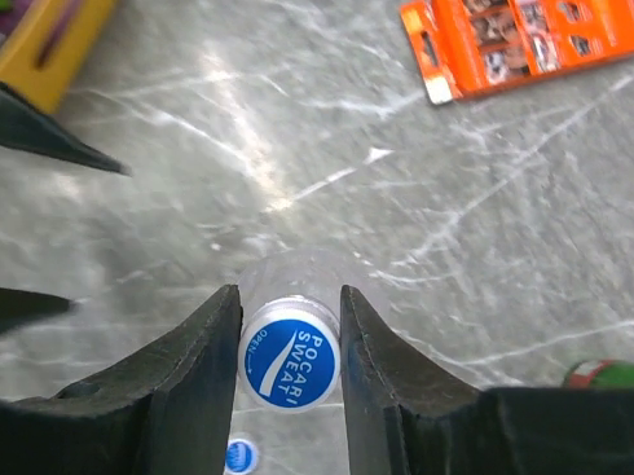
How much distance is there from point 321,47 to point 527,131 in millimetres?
201

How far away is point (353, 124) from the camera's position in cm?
45.0

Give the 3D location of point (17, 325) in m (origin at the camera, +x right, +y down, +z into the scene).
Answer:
(-0.161, 0.047, 0.269)

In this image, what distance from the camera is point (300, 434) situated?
42.5 cm

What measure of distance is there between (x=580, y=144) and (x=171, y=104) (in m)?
0.369

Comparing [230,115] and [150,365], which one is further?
[230,115]

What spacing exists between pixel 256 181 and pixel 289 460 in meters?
0.236

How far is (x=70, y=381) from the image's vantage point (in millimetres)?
416

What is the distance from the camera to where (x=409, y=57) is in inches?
18.07

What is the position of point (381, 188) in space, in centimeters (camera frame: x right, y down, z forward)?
(5.6, -4.3, 44.8)

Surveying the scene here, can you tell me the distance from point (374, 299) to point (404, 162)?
0.123 metres

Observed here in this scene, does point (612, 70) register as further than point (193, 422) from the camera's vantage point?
Yes

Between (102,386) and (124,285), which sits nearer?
(102,386)

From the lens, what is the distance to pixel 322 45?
0.454m

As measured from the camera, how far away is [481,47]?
0.438 m

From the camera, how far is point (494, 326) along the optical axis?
1.460ft

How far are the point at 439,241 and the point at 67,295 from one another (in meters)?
0.320

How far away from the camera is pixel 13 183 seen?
1.395ft

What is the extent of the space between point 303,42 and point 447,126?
149mm

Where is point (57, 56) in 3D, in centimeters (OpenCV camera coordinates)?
(-19.8, -13.8, 38.0)

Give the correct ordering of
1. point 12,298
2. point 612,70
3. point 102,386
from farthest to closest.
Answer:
point 612,70
point 12,298
point 102,386

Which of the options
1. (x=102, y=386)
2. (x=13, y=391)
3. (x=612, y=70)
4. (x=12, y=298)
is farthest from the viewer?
(x=612, y=70)

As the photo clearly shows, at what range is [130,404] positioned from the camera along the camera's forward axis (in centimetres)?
6.4
